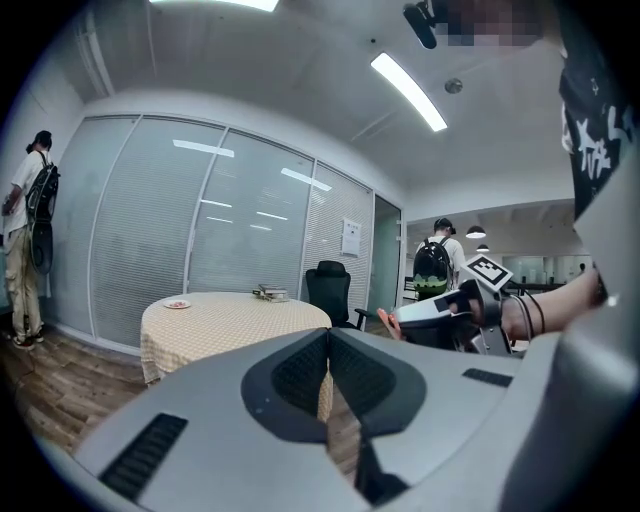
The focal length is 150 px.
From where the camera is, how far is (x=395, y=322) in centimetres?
17.3

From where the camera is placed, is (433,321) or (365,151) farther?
(365,151)

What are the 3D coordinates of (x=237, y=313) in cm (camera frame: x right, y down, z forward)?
(-45.0, 30.6, 71.0)

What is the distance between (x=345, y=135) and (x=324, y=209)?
1.433 metres

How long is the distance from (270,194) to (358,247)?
1337mm

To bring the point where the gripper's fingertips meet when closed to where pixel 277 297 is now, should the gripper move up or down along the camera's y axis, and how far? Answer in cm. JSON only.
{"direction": "down", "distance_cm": 25.4}

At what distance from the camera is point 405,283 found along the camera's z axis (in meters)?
2.792

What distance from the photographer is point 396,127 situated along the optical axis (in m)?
1.991

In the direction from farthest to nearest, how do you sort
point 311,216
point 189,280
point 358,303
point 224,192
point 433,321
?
point 358,303
point 311,216
point 224,192
point 189,280
point 433,321

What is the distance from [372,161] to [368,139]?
0.397 meters

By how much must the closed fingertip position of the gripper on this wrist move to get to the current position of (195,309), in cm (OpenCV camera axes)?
(-66.5, 22.5, 51.2)

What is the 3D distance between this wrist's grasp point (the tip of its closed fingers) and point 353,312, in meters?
2.121

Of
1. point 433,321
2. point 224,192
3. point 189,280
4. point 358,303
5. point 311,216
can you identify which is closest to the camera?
point 433,321

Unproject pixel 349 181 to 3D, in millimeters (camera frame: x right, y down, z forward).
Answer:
(396, -1094, 2068)

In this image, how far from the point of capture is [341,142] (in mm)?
2005

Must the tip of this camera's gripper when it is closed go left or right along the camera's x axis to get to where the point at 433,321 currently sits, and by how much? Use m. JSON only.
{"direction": "right", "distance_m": 0.125}

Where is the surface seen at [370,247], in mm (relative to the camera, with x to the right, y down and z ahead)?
(733, -127, 2242)

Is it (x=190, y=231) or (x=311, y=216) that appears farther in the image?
(x=311, y=216)

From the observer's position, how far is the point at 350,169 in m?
2.077

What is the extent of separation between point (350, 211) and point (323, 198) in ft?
1.499

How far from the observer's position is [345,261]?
1983mm

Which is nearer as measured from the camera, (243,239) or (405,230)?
(243,239)

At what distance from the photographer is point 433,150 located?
2151mm

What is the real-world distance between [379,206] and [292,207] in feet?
5.562

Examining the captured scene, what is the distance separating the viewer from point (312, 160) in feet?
5.689

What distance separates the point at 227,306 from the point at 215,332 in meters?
0.354

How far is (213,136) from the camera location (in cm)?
111.1
